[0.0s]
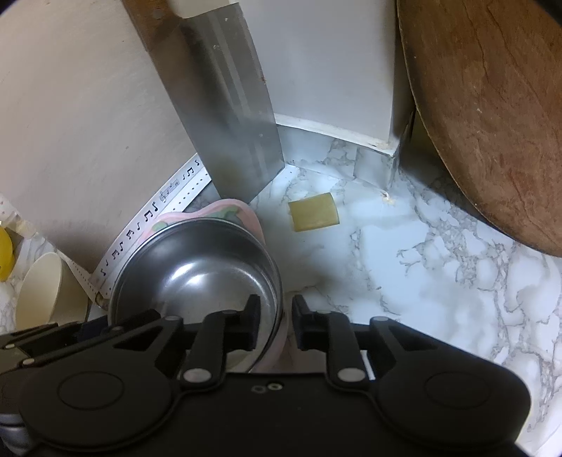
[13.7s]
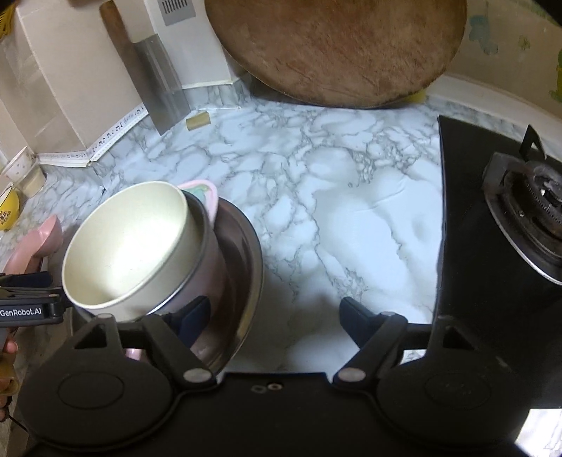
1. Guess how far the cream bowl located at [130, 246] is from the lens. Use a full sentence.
Along the camera's viewing axis, the cream bowl located at [130, 246] is 19.8 cm out.
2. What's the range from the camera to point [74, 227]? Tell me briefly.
The distance between the lens and point [74, 227] is 34.5 cm.
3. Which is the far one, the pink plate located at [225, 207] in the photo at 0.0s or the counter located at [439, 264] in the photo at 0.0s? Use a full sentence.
Of the pair the pink plate located at [225, 207] in the photo at 0.0s and the counter located at [439, 264] in the photo at 0.0s, the one farther out is the counter.
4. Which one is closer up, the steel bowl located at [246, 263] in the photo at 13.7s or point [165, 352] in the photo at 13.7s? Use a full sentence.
Between point [165, 352] in the photo at 13.7s and the steel bowl located at [246, 263] in the photo at 13.7s, the nearer to the camera turns out to be point [165, 352] in the photo at 13.7s.
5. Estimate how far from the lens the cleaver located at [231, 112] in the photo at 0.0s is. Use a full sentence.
Relative to the camera, the cleaver located at [231, 112] in the photo at 0.0s sits at a depth of 21.3 cm.
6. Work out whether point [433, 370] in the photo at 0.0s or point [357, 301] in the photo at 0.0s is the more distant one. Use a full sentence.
Depth comparison of point [433, 370] in the photo at 0.0s and point [357, 301] in the photo at 0.0s: the farther is point [357, 301] in the photo at 0.0s.
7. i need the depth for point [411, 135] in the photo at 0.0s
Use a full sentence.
The z-distance from the camera to point [411, 135] in the photo at 0.0s is 28.9 cm.
